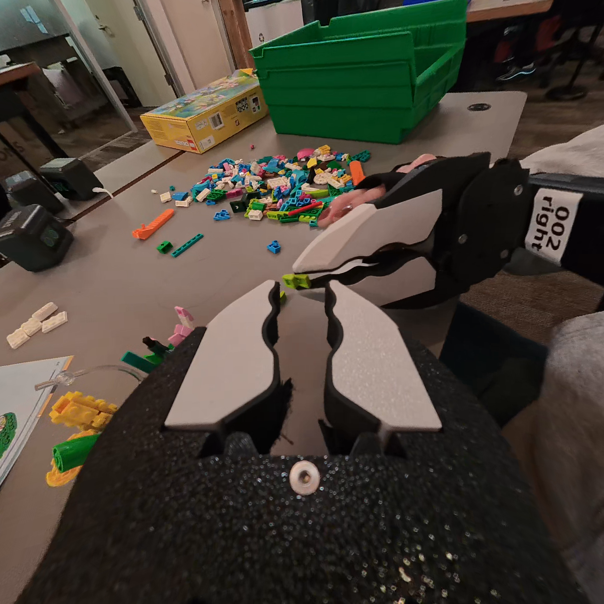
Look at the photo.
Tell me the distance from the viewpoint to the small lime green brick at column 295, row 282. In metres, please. Approximately 0.150 metres.
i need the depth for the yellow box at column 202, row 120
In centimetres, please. Approximately 50.2 centimetres.
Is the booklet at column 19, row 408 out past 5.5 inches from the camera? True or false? True.
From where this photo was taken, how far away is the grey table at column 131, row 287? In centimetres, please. Approximately 30.3 centimetres.
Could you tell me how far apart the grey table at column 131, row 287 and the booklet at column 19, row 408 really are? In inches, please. Approximately 5.7 inches.
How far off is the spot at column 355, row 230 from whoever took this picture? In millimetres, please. Approximately 137 millimetres.
